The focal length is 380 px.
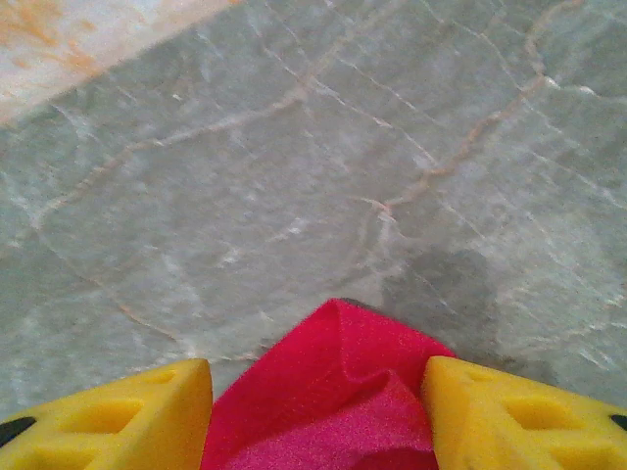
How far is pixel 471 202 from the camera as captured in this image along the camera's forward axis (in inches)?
3.82

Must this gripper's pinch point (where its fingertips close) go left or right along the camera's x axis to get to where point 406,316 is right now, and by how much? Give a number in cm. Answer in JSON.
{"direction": "right", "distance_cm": 2.2}

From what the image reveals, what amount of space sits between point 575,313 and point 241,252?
0.086 metres

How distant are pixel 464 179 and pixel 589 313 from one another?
4.2 centimetres

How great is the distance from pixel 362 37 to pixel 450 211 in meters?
0.058

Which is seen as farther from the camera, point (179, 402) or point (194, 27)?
point (194, 27)

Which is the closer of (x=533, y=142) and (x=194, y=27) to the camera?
(x=533, y=142)

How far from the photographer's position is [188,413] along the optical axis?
0.259ft

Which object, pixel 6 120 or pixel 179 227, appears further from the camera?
pixel 6 120

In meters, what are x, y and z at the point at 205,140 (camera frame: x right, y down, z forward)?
(-0.036, -0.029, 0.122)

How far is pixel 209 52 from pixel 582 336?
0.438 feet

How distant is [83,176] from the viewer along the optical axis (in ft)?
0.438

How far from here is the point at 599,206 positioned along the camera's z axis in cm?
8.9

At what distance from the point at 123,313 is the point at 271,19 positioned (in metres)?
0.105

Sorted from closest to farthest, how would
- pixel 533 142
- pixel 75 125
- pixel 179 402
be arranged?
1. pixel 179 402
2. pixel 533 142
3. pixel 75 125

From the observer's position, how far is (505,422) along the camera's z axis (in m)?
0.062

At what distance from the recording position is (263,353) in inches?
4.16

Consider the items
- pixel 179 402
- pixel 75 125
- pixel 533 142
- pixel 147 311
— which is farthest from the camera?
pixel 75 125

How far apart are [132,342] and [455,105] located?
11.7cm

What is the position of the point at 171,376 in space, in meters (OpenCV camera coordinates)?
(-0.031, 0.030, 0.080)

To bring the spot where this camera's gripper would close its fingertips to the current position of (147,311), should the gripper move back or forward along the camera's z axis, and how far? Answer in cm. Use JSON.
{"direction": "forward", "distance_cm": 2.5}

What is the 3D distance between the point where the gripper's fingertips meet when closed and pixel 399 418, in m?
0.021

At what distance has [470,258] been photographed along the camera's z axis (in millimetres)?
95

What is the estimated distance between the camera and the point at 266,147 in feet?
0.378

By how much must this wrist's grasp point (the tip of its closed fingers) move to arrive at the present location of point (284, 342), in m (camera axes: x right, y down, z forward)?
(-0.009, -0.006, 0.006)

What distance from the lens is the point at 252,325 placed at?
0.108 meters

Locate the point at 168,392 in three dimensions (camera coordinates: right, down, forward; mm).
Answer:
(-28, 30, 72)
